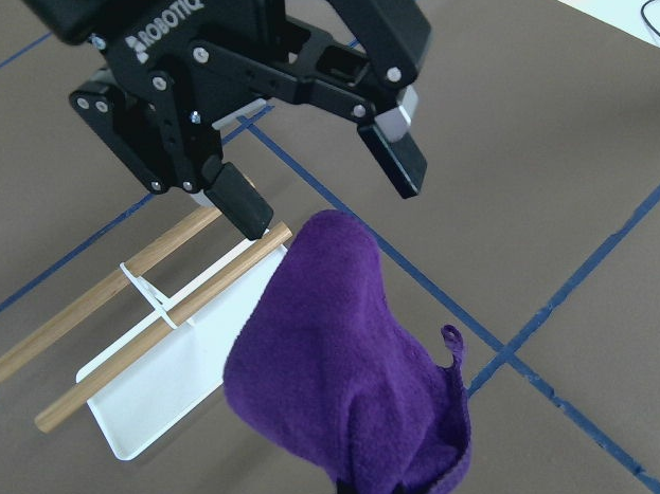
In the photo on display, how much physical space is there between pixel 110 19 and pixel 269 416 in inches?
6.05

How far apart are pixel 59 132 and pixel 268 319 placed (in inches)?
24.97

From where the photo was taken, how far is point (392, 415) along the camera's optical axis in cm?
15.1

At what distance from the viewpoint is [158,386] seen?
1.559 feet

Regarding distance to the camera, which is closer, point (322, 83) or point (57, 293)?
point (322, 83)

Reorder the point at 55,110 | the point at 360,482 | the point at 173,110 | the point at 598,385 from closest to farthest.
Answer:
the point at 360,482 < the point at 173,110 < the point at 598,385 < the point at 55,110

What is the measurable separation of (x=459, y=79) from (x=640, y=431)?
416 mm

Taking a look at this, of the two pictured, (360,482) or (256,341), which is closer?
(360,482)

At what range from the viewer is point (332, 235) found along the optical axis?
0.20 metres

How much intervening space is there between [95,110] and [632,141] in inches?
20.57

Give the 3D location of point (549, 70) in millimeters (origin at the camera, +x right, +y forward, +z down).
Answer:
(260, 579, -210)

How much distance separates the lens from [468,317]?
0.46 metres

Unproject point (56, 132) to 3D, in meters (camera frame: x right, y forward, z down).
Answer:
(-0.377, 0.672, -0.158)

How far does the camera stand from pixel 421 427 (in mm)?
160

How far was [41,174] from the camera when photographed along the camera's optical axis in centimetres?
64.0

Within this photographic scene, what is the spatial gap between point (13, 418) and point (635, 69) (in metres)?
0.77

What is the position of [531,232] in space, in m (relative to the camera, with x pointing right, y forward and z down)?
(0.200, 0.487, -0.015)

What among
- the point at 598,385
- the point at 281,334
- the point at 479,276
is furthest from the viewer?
the point at 479,276

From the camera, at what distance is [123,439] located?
456mm

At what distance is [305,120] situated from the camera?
1.988 ft

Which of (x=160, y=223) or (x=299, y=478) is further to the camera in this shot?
(x=160, y=223)

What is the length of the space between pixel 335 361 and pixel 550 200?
41.7 centimetres

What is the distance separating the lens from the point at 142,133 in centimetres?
22.5
